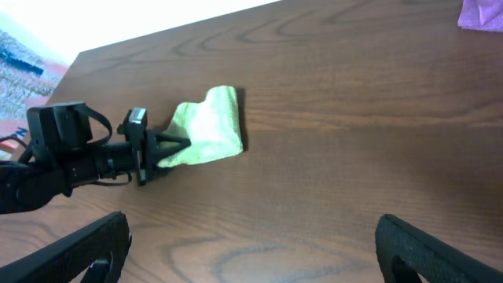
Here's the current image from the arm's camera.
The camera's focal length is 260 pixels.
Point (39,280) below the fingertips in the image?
yes
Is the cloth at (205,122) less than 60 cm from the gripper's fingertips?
yes
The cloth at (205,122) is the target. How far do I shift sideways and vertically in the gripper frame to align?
8.2 cm to the left, 9.1 cm down
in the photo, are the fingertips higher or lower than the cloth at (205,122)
lower
